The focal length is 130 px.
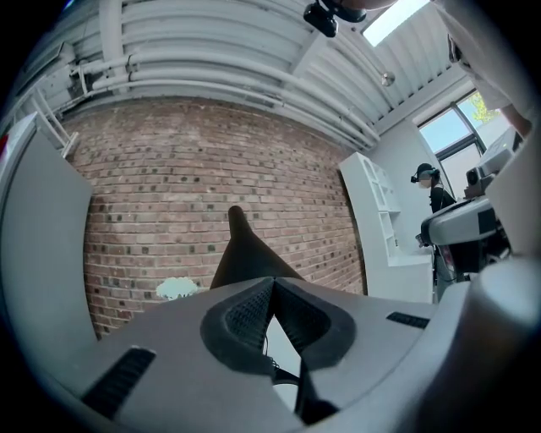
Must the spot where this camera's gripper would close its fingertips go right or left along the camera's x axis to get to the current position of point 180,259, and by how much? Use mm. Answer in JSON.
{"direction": "left", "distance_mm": 479}

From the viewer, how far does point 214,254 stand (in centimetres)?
63.8

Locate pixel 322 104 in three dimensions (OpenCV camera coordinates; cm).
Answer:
(62.4, -138.0, 121.6)

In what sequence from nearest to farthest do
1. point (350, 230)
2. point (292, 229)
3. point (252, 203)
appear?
point (252, 203) < point (292, 229) < point (350, 230)

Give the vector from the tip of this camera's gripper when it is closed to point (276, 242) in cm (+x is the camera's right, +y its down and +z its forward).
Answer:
(2.4, 11.6, 70.1)

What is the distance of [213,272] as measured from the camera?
61.2 centimetres

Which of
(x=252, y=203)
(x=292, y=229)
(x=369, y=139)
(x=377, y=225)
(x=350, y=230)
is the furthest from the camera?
(x=369, y=139)

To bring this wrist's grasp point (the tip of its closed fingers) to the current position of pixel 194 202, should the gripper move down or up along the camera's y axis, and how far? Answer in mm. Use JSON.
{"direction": "up", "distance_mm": 131}

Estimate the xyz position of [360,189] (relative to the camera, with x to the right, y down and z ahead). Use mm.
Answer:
(882, -270, 1110)

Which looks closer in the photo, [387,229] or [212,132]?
[212,132]

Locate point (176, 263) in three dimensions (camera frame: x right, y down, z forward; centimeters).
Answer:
(-49.0, 24.3, 54.4)

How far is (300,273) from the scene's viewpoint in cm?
82.0

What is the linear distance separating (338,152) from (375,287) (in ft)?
5.604

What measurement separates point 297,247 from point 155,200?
0.932 m

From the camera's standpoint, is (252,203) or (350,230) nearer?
(252,203)

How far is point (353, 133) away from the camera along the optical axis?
1.503m

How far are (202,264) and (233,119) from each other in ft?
3.815

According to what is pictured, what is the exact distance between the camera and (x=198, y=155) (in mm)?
736

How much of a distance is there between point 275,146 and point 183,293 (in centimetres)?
117.0

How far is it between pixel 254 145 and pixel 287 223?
2.226ft

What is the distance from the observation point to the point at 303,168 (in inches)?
44.09

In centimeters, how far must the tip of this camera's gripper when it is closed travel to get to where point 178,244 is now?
68.4

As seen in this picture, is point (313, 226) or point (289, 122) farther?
point (289, 122)

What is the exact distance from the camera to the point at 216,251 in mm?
649

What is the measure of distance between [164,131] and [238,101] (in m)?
0.830

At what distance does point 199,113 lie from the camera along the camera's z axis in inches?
32.19

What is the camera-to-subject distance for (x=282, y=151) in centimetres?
107.2
